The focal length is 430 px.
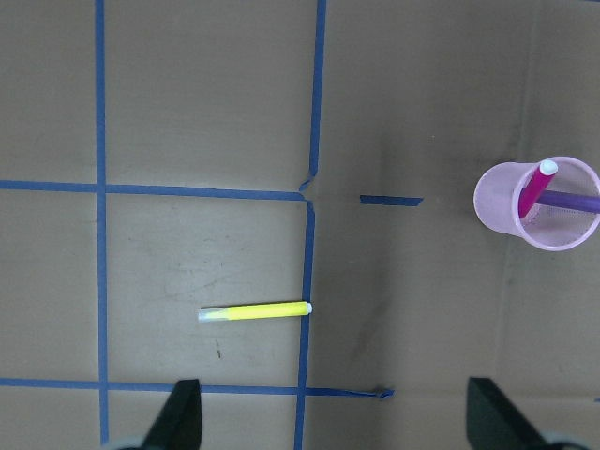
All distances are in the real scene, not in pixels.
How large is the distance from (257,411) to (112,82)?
0.419 m

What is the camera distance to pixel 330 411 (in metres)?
0.537

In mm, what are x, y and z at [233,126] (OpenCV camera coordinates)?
(-79, -111, 488)

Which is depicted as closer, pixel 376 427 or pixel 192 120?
pixel 192 120

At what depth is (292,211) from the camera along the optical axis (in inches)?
19.79

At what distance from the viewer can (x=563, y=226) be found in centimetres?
44.9

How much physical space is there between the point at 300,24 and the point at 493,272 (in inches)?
14.33

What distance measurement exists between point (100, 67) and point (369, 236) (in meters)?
0.355

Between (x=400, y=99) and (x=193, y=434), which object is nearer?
(x=193, y=434)

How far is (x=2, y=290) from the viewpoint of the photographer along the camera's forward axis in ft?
1.651

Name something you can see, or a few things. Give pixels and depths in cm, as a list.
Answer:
- cup [502, 211]: 44.1 cm
- purple pen [571, 199]: 42.2 cm
- pink pen [533, 189]: 41.5 cm

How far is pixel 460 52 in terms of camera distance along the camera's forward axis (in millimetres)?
486

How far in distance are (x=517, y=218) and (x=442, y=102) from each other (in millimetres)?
161

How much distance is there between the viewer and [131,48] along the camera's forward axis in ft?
1.552

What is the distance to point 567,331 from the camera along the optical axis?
535mm

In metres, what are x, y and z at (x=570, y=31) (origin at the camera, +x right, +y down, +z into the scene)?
(0.301, -0.219, 0.487)

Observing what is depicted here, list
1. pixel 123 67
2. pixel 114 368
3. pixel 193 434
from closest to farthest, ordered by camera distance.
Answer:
pixel 193 434, pixel 123 67, pixel 114 368

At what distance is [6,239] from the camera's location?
0.495 meters
